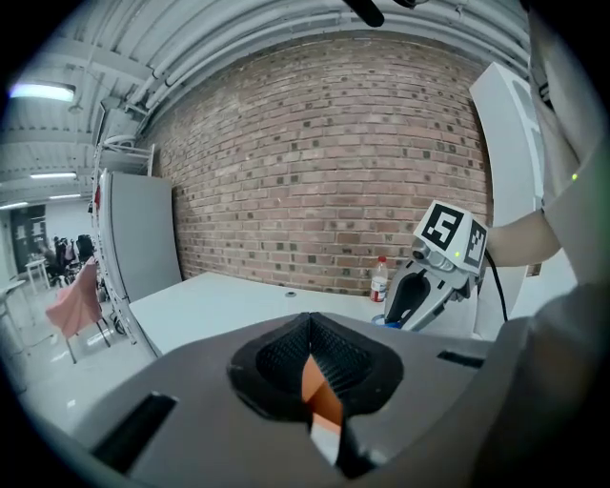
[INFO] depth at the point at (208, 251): 37.8 in.
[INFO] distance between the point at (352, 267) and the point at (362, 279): 3.4 in.
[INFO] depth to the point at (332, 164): 25.1 in.
